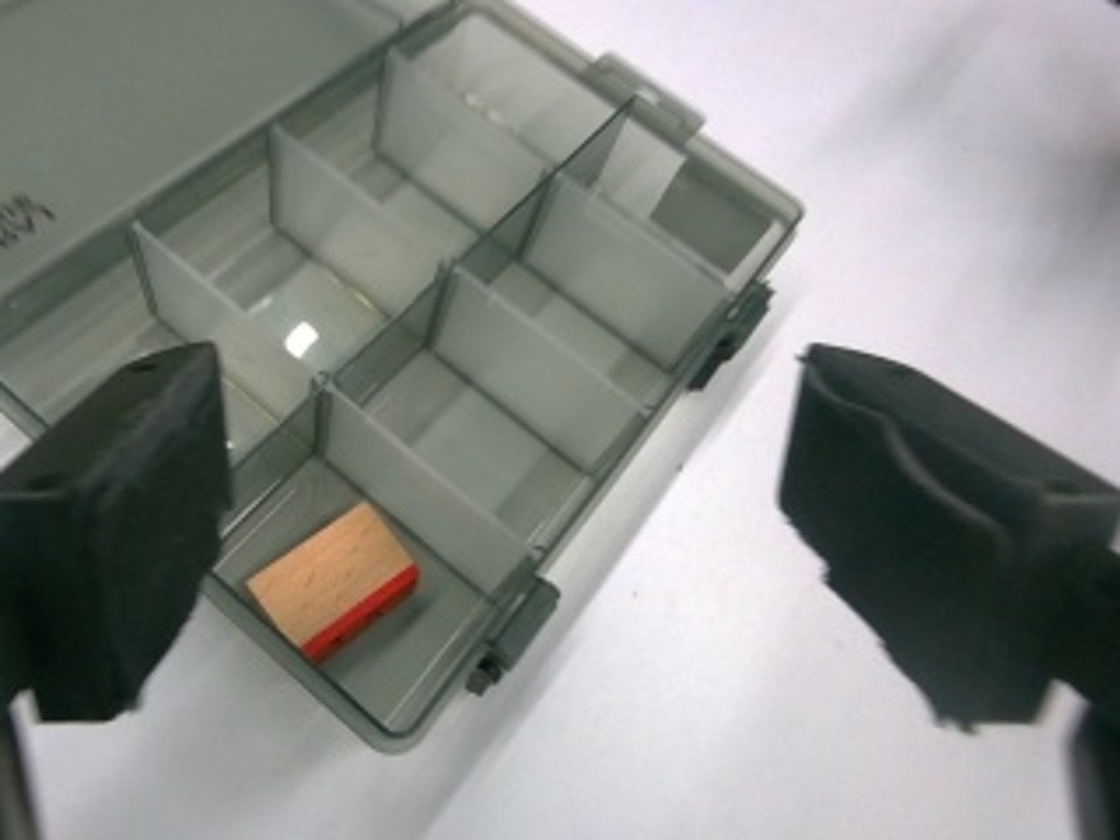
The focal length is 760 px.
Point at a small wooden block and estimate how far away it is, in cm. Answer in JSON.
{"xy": [344, 575], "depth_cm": 18.3}
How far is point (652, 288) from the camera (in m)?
0.226
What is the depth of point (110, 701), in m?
0.072
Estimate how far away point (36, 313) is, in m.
0.179
